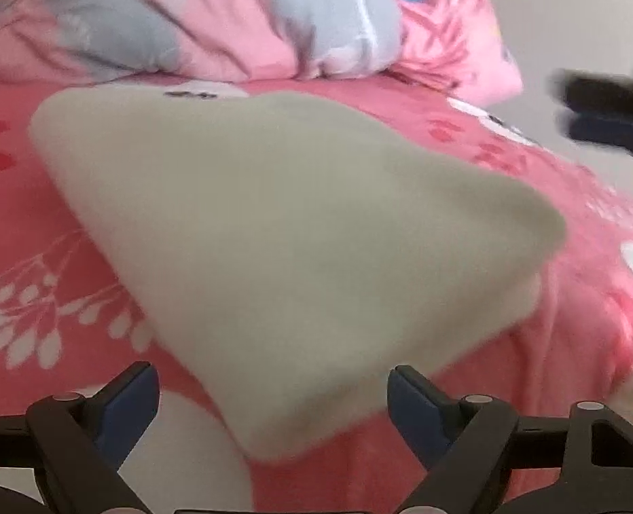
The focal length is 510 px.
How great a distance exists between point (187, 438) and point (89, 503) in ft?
0.393

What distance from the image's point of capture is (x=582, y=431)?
8.3 centimetres

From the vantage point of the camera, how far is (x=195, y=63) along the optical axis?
592 mm

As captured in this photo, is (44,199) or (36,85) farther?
(36,85)

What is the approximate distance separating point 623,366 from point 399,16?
2.102 feet

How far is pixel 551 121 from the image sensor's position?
1.420m

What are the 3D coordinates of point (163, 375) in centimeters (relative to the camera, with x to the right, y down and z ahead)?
(-6.3, 4.9, 20.1)

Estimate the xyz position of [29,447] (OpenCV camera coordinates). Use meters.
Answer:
(-0.053, 0.036, 0.081)

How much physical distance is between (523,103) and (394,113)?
97.4cm

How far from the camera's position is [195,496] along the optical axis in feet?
0.518

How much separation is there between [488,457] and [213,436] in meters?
0.128

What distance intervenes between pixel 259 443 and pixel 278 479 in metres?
0.016

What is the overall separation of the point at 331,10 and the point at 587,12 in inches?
42.18

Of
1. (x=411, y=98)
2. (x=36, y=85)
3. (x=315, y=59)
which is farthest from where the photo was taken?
(x=411, y=98)

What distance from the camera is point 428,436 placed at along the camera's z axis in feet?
0.363

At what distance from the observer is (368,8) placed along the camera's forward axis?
2.267 ft

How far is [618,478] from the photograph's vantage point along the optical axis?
2.62 inches

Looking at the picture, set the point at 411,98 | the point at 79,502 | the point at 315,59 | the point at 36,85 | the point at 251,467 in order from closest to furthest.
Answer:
1. the point at 79,502
2. the point at 251,467
3. the point at 36,85
4. the point at 315,59
5. the point at 411,98

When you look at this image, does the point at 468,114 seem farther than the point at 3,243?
Yes

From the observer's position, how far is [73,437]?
0.260 feet

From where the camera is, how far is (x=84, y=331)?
21.0cm

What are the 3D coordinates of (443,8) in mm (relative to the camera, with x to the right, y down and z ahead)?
(222, -421, 782)

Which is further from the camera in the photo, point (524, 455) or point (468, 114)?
point (468, 114)
